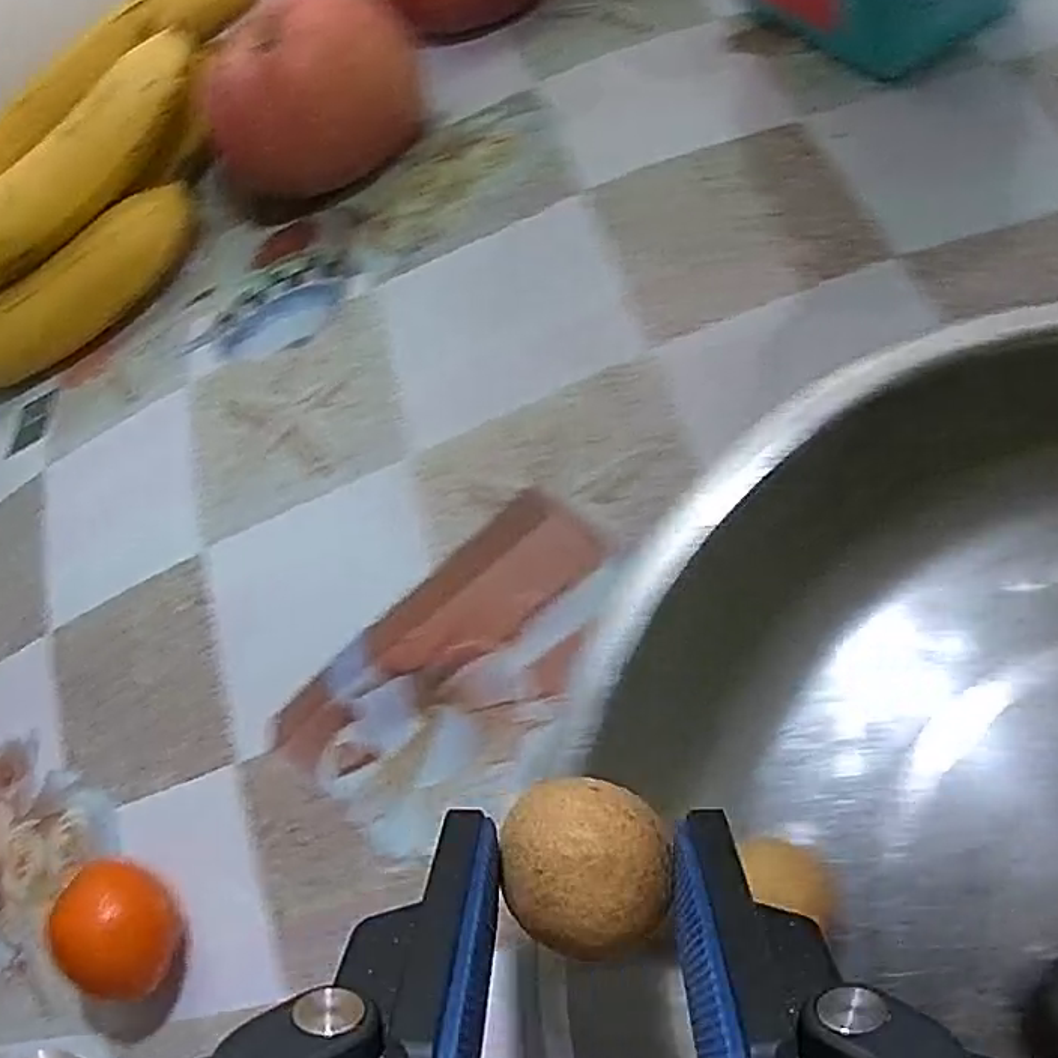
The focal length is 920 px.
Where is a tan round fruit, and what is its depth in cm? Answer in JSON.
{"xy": [589, 887], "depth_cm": 11.8}
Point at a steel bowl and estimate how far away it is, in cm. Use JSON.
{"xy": [879, 408], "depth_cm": 16.5}
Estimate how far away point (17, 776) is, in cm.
24.7
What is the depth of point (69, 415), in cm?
28.5
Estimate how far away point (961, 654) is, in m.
0.176
